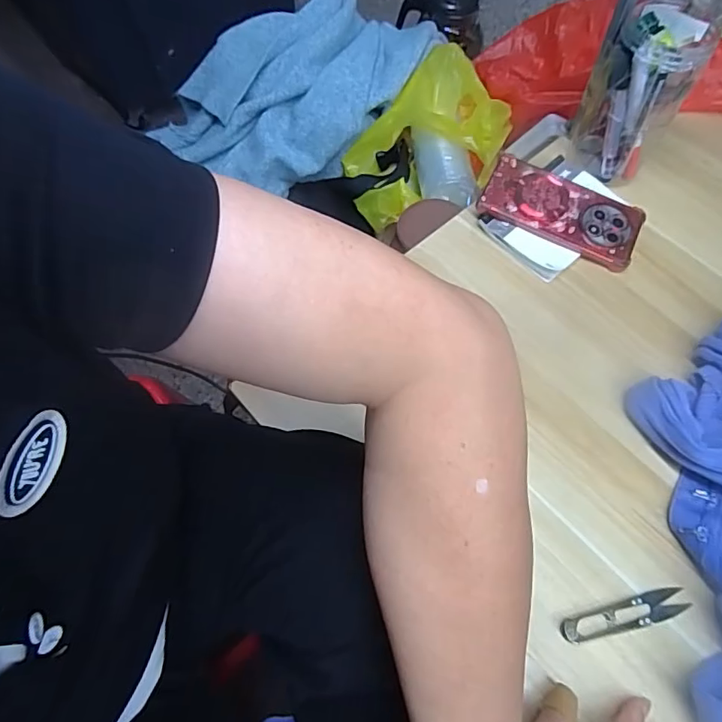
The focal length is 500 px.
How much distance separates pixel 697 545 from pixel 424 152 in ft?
1.73

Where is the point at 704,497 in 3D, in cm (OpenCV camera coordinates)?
(28.1, 11.2, 40.9)

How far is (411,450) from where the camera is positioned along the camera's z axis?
8.60 inches

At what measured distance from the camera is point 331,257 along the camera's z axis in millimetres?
195

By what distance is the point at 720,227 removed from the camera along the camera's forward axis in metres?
0.55

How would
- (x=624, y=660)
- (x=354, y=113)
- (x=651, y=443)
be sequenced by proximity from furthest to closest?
(x=354, y=113), (x=651, y=443), (x=624, y=660)

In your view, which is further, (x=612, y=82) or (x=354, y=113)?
(x=354, y=113)

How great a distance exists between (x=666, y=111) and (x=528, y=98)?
0.658 feet

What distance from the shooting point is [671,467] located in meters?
0.43

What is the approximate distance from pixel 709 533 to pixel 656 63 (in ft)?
1.33

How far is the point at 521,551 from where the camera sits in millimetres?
227

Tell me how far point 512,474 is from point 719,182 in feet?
1.78

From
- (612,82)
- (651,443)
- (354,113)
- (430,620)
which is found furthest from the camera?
(354,113)

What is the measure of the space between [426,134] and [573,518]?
0.49 meters

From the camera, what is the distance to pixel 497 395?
22.2 centimetres

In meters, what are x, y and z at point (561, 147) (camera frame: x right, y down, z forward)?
(0.237, -0.252, 0.590)

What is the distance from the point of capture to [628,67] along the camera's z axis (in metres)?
0.47

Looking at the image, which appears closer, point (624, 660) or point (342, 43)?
point (624, 660)

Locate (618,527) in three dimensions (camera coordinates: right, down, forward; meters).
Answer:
(0.213, 0.137, 0.413)

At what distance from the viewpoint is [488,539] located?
0.713 ft

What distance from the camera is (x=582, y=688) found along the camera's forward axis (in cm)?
36.4

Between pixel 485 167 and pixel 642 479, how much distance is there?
443 millimetres

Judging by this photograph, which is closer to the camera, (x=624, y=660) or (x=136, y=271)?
(x=136, y=271)
